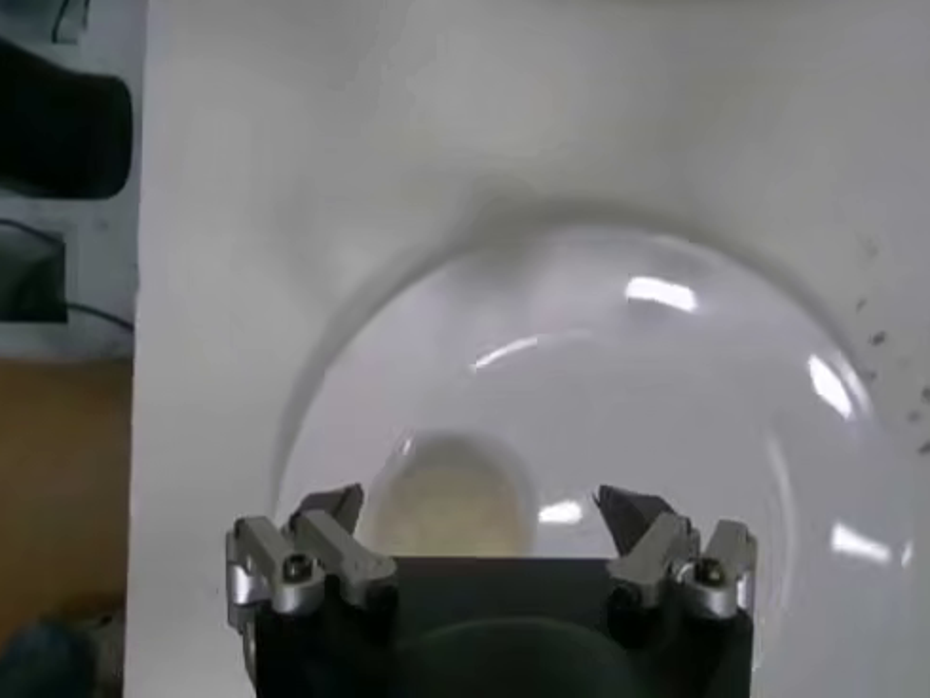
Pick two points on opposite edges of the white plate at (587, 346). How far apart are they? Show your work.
True span ≈ 30.5 cm
Edge pixels: (356, 329), (909, 540)
Span in the image = √((909 - 356)² + (540 - 329)²) = 592 px
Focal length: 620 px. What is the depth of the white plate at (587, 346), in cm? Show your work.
Depth = focal length × true span / span in the image = 620 × 30.5 / 592 = 31.9 cm
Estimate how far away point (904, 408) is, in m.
0.32
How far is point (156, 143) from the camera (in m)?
0.33
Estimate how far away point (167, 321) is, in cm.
31.9
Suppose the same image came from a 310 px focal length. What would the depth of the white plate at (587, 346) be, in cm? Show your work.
Depth = focal length × true span / span in the image = 310 × 30.5 / 592 = 16.0 cm
